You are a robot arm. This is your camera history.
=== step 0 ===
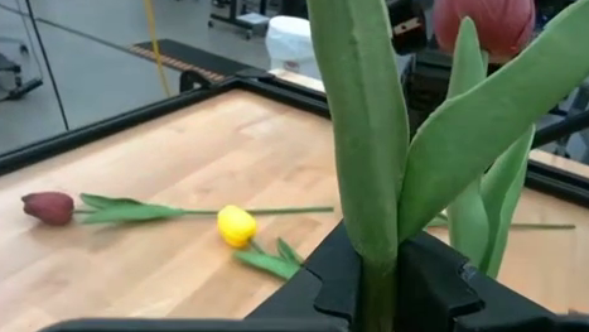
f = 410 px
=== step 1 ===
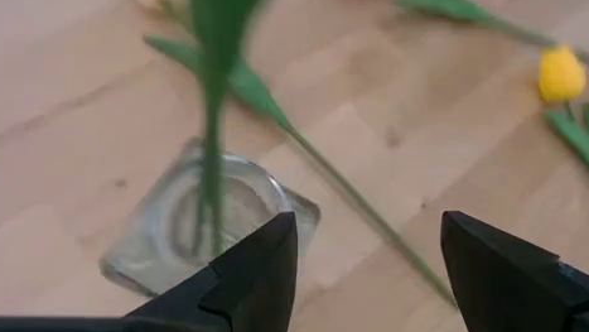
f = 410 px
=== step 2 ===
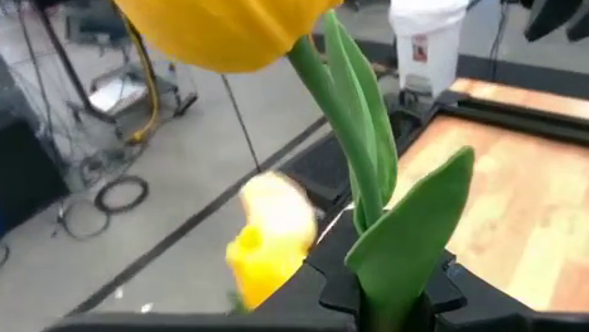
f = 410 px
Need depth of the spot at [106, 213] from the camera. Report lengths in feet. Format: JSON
{"value_ft": 7.4}
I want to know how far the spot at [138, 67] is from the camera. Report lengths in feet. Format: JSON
{"value_ft": 11.2}
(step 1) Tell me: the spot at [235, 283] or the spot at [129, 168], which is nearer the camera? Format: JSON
{"value": "spot at [235, 283]"}
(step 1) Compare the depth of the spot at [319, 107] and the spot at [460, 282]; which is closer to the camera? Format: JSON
{"value": "spot at [460, 282]"}
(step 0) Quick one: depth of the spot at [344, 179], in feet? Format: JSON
{"value_ft": 0.3}
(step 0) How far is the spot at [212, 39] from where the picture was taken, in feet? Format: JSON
{"value_ft": 14.8}
